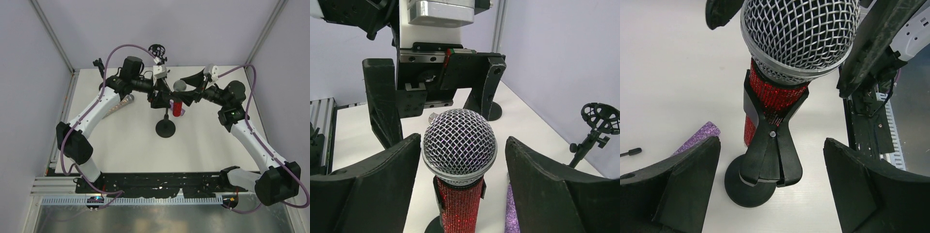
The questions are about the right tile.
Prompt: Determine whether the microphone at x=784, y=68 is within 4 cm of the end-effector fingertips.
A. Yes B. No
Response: B

